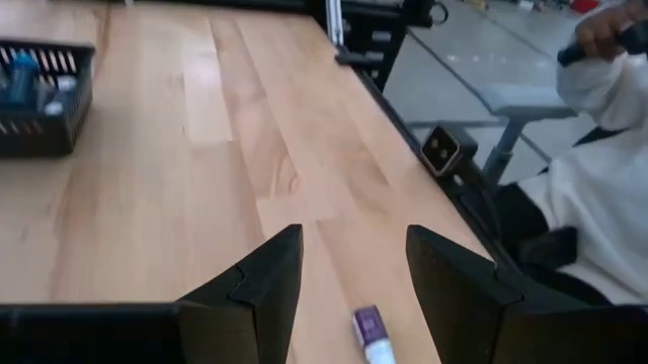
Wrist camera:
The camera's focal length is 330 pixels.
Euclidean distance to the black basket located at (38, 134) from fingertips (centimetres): 27.0
